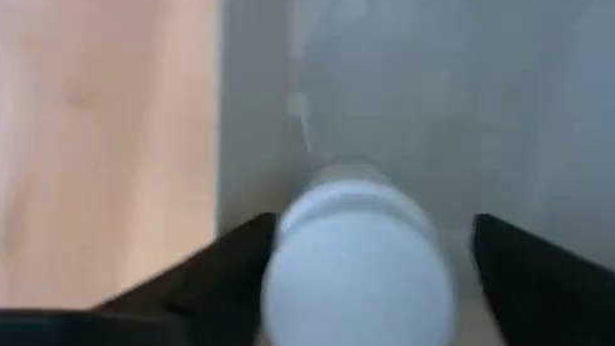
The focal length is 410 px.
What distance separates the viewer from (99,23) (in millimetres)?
148

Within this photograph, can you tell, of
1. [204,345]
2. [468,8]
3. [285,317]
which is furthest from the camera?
[468,8]

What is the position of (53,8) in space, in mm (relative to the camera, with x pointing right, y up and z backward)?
(-93, 60, -148)

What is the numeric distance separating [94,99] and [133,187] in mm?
36

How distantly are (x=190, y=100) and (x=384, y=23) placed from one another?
0.075 meters

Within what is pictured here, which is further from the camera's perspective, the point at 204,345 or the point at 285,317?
the point at 285,317

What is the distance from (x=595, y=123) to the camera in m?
0.136

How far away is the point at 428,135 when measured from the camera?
142 millimetres

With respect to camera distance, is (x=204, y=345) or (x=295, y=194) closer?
(x=204, y=345)

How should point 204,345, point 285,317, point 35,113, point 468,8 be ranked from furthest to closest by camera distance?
point 35,113 > point 468,8 > point 285,317 > point 204,345

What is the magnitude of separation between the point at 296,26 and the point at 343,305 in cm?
9.7

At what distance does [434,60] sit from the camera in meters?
0.138

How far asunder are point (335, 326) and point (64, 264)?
132 mm

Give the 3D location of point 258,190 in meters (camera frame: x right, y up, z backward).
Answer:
(-0.018, -0.006, -0.154)

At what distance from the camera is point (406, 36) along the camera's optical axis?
0.137 meters

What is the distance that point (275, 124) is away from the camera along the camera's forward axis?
0.148 m

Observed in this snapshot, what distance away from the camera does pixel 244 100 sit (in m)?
0.148

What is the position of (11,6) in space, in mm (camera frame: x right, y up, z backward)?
(-108, 61, -150)

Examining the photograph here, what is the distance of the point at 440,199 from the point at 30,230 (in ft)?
0.531

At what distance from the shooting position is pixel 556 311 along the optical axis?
0.227 ft

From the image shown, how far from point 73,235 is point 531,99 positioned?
0.595ft

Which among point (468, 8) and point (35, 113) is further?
point (35, 113)

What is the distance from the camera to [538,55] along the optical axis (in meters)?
0.134
